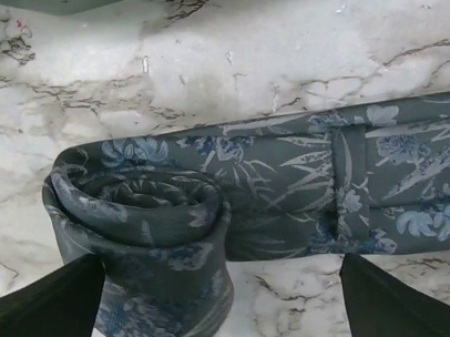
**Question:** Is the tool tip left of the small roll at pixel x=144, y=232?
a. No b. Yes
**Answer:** a.

